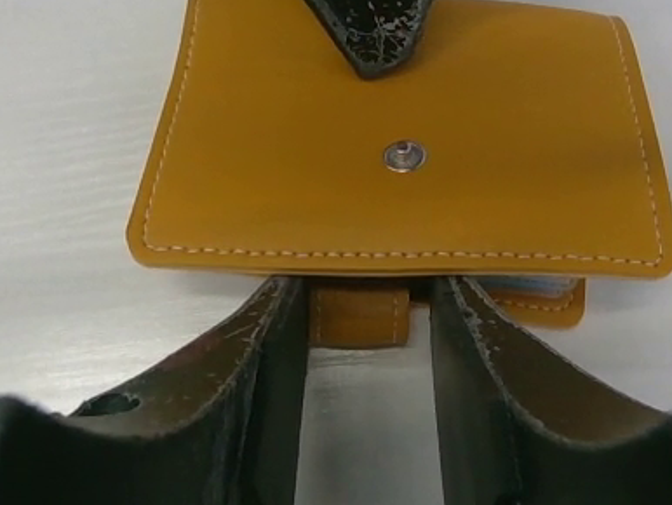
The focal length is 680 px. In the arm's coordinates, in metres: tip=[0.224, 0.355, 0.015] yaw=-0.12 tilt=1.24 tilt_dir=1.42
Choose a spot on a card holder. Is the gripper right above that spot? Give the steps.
Card holder: at (409, 150)
Going straight down, the gripper lands at: (372, 274)
Error right in the image ≈ 0.006 m
Error up in the image ≈ 0.023 m
Image right, in the arm's axes = (cos(yaw), sin(yaw)) = (cos(-0.12), sin(-0.12)) = (0.993, -0.120)
Image up, in the arm's axes = (-sin(yaw), cos(yaw)) = (0.120, 0.993)
Move = error right * image right + error up * image up = 0.006 * (0.993, -0.120) + 0.023 * (0.120, 0.993) = (0.009, 0.022) m
Target = tip + move = (0.224, 0.355) + (0.009, 0.022) = (0.233, 0.377) m
Distance to move = sqrt(0.009^2 + 0.022^2) = 0.024 m
Lined up (within 0.02 m)? 0.024 >= 0.02, so no
